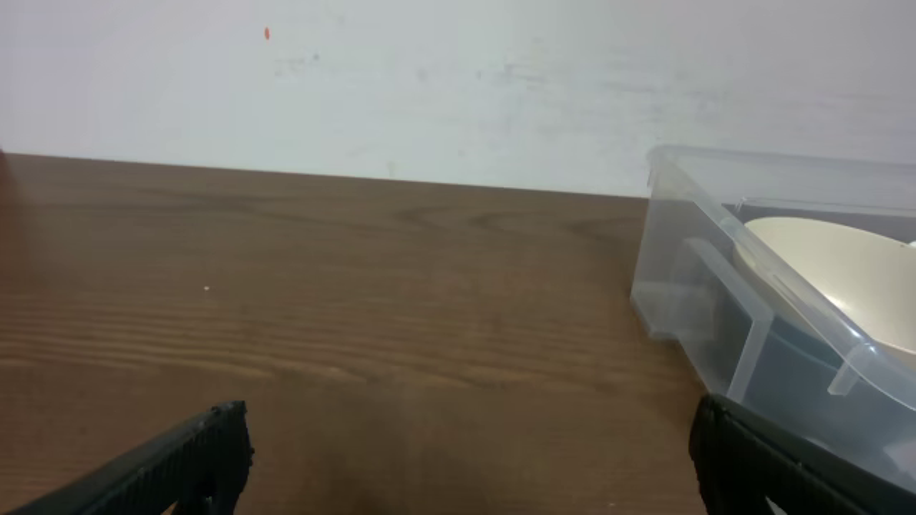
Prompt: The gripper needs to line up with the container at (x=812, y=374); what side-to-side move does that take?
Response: right: 17.3 cm

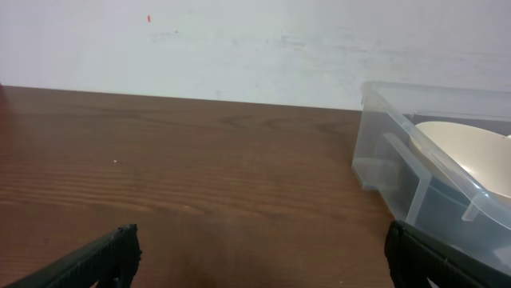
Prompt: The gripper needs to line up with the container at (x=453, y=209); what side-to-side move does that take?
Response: right: 17.3 cm

